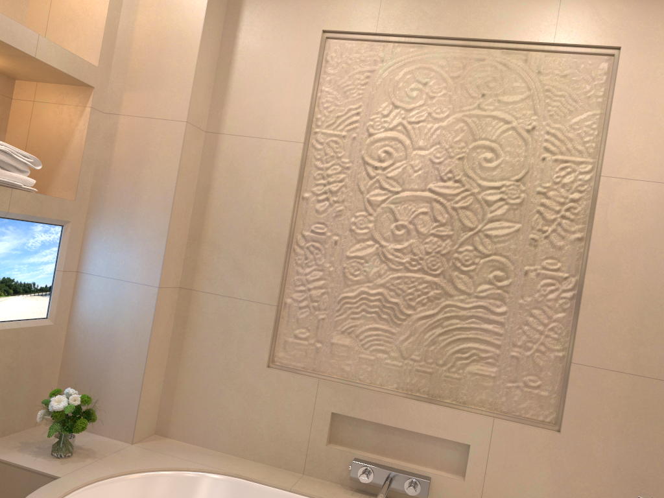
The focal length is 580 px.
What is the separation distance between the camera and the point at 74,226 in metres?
2.23

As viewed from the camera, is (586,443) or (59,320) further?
(59,320)

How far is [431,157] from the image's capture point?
212cm

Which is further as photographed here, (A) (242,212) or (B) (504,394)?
(A) (242,212)

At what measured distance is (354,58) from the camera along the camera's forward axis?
7.28 feet

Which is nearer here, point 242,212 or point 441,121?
point 441,121

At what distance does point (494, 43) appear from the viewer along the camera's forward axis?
2079 millimetres

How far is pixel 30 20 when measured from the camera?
231 cm

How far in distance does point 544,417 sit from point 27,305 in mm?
1873

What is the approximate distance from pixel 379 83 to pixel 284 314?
958mm

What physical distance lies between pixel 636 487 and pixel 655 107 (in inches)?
49.2

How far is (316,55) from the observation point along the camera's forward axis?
2.23 m

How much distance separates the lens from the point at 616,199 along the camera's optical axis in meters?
1.93

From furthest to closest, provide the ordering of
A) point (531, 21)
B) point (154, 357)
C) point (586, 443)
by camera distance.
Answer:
point (154, 357)
point (531, 21)
point (586, 443)

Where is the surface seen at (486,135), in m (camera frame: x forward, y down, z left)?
(2.08, -0.41, -0.56)

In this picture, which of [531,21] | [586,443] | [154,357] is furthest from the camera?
[154,357]

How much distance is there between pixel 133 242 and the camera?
7.29ft

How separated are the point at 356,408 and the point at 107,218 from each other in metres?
1.21

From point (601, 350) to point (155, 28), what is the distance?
202 centimetres

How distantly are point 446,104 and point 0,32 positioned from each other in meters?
1.49

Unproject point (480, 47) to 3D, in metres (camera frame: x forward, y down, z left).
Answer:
(2.10, -0.74, -0.54)

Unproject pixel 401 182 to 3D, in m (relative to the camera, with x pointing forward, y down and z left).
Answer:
(2.15, -0.25, -0.26)

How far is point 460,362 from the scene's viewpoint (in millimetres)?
2057
